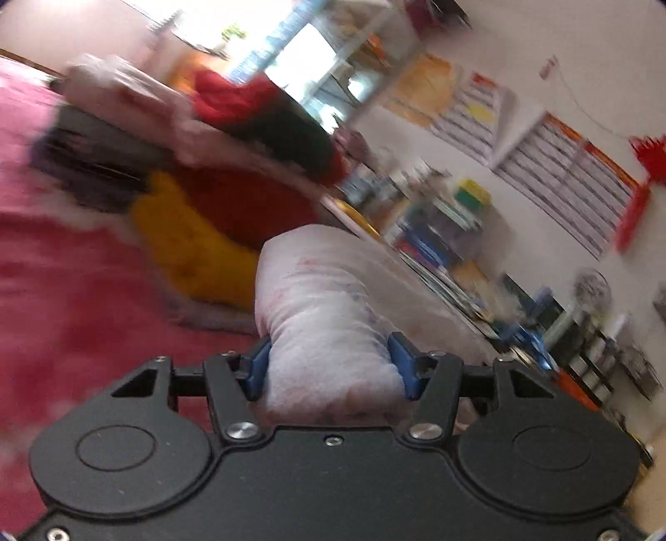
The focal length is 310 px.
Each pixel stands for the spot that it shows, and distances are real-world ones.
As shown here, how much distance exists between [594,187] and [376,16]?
1445mm

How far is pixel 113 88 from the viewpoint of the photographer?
21.6 cm

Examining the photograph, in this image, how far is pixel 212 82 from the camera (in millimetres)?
258

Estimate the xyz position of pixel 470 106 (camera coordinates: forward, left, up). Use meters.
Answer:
(1.306, -0.683, 0.822)

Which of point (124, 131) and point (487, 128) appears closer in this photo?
point (124, 131)

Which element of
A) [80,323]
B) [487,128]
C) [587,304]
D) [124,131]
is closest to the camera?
[80,323]

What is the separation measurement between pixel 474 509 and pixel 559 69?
6.399 feet

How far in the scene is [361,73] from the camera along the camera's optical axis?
1.482 meters

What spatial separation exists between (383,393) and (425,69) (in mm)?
1838

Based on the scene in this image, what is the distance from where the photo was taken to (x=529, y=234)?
3.825 feet

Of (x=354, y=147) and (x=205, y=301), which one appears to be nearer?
(x=205, y=301)

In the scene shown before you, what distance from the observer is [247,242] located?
27.7 cm

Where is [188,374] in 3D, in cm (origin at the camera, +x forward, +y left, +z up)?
(8.5, 4.6, -3.3)

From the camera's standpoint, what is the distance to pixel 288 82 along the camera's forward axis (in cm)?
150.7

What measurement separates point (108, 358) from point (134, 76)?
28.7 centimetres

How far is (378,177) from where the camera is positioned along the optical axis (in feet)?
4.344

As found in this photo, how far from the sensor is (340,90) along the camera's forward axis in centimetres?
151.1

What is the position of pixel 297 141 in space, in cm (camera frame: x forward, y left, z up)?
(25.9, 3.4, 11.4)

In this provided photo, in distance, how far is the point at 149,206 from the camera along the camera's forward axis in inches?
11.25

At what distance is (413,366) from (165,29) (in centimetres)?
324.5

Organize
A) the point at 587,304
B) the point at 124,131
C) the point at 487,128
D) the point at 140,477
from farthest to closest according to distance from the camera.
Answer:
1. the point at 487,128
2. the point at 587,304
3. the point at 124,131
4. the point at 140,477

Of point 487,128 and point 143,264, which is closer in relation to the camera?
point 143,264

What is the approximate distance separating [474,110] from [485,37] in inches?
23.32
